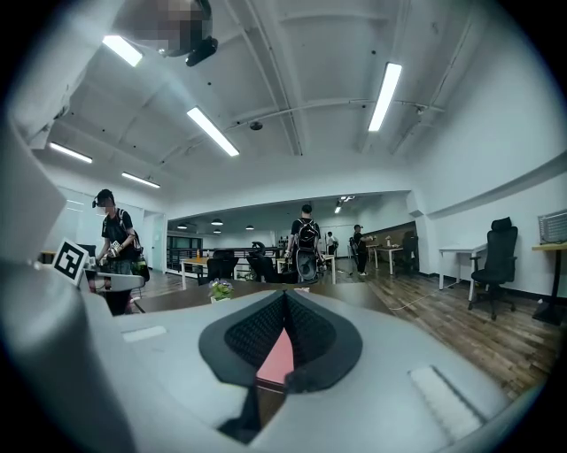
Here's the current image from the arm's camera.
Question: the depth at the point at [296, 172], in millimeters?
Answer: Around 3218 millimeters.

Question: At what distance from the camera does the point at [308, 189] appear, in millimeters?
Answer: Around 3093 millimeters.

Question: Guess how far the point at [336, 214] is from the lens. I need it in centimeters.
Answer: Approximately 510.5 centimeters.

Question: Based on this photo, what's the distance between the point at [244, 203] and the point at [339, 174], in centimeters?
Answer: That's roughly 252.8 centimeters.

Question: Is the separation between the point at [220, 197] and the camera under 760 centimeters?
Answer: yep

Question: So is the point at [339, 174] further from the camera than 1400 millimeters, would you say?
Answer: yep

